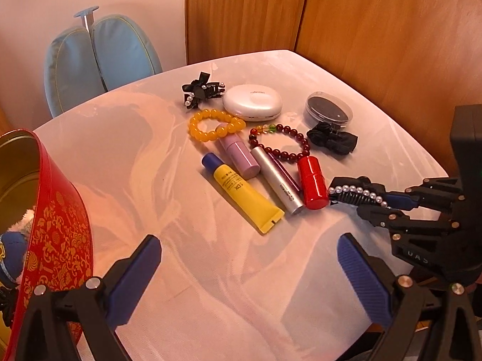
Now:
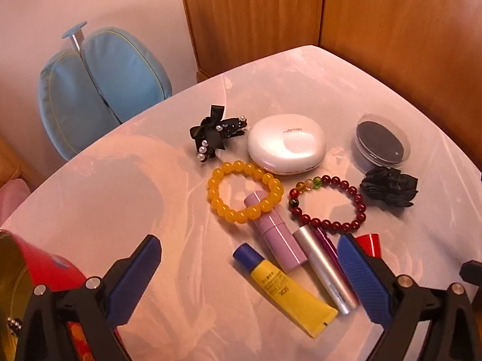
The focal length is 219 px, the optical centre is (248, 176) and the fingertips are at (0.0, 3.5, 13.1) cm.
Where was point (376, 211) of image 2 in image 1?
[320, 154]
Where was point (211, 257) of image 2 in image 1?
[184, 166]
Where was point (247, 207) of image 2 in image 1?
[217, 129]
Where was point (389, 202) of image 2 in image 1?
[330, 147]
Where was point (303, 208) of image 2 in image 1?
[260, 141]
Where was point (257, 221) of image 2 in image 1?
[223, 140]
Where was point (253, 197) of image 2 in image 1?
[222, 128]
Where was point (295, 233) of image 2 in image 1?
[251, 151]
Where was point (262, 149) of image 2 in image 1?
[233, 101]
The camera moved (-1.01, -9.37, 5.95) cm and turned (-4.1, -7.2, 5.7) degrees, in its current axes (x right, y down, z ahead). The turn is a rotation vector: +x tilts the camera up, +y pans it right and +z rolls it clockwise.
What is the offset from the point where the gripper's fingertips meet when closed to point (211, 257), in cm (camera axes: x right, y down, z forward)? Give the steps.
In image 1: (184, 166)
Lens distortion: small
Without the rotation = (184, 166) rotated by (4.1, 7.2, -5.7) degrees = (211, 156)
Parallax in y = 156 - 257 = -101 px
Pixels from centre = 156 - 176 = -20 px
Depth = (focal length * move down - pixels from centre * move ahead) / parallax = (219 * (-9.37) - (-20) * 5.95) / (-101) = (-2052.03 - (-119)) / (-101) = -1933.03 / (-101) = 19.1 cm
Right of the camera ≈ -3.5 cm
Down from the camera ≈ 7.5 cm
From the fingertips = (right, down, depth) - fingertips = (-3.5, 7.5, 19.1) - (0.0, 3.5, 13.1) = (-3.5, 4.0, 6.0) cm
If I closed now, would that point be between the fingertips? no
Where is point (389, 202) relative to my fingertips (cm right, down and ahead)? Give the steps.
In image 1: (330, 147)
Lens distortion: too large to triangulate
Estimated depth ≈ 18.6 cm
Right of the camera ≈ 14.1 cm
Down from the camera ≈ 2.7 cm
From the fingertips = (right, down, depth) - fingertips = (14.1, 2.7, 18.6) - (0.0, 3.5, 13.1) = (14.1, -0.8, 5.5) cm
If I closed now, would that point be between the fingertips? no
